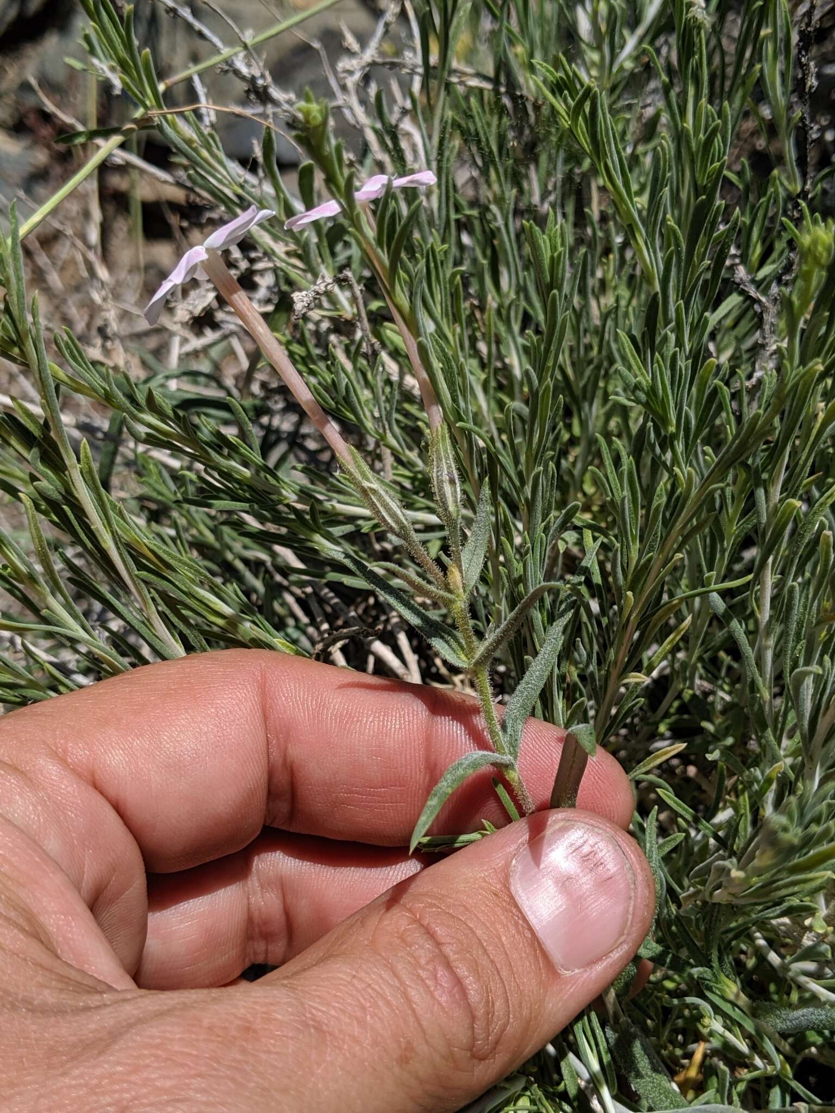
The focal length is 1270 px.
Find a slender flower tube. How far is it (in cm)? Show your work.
Position in the image: (378, 266)
Opposite edges: (360, 186), (435, 429)
Apparent size = sqrt((435 - 360)^2 + (429 - 186)^2) = 254 px
Real size: about 2.9 cm
Depth = focal length * real size / apparent size = 1270 * 2.9 / 254 = 14.5 cm
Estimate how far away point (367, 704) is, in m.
0.203
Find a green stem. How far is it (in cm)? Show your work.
Position in the image: (488, 701)
Opposite edges: (454, 576), (525, 815)
Apparent size = sqrt((525 - 454)^2 + (815 - 576)^2) = 249 px
Real size: about 3.1 cm
Depth = focal length * real size / apparent size = 1270 * 3.1 / 249 = 15.8 cm
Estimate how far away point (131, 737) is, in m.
0.190
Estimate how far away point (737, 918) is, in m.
0.172
